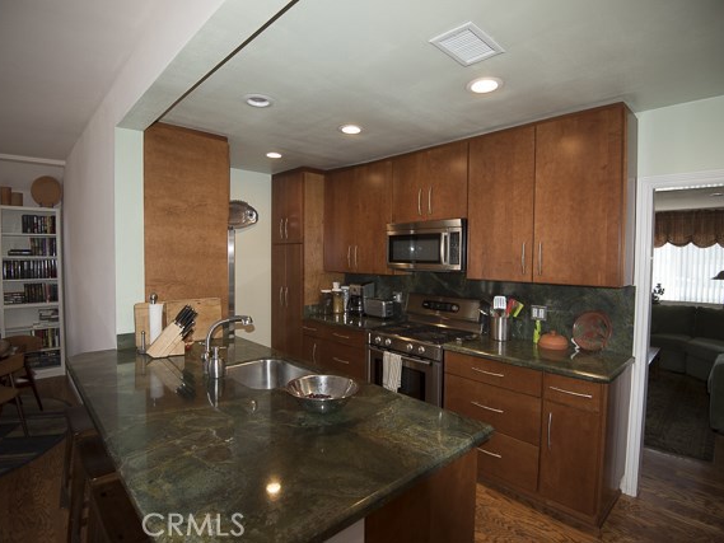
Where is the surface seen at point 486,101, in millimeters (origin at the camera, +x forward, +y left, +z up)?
(2269, -710, 975)

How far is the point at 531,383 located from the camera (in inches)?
92.6

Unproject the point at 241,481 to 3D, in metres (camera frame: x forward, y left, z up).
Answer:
(1.01, 0.32, -0.55)

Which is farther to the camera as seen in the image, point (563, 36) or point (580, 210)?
point (580, 210)

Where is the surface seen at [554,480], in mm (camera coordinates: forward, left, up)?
(2288, -1098, -1197)

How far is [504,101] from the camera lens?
227cm

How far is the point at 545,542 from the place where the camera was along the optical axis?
2.09 m

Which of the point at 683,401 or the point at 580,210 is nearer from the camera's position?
the point at 580,210

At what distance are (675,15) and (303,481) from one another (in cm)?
202

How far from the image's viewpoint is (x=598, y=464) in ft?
6.98

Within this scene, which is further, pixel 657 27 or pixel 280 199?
pixel 280 199

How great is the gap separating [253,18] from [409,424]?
1.44 metres

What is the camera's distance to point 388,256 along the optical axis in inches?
136

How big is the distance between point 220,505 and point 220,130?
97.3 inches

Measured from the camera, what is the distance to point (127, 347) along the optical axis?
7.70ft

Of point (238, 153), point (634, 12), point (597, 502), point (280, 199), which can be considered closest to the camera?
point (634, 12)

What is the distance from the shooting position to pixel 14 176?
4319 millimetres

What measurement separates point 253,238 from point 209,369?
8.34 ft

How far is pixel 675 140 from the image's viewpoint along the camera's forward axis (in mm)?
2373

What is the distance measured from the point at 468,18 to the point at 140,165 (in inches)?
78.2

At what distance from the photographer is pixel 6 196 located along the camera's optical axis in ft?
14.0

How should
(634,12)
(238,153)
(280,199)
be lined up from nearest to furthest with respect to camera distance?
(634,12) → (238,153) → (280,199)

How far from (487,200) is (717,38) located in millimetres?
1384
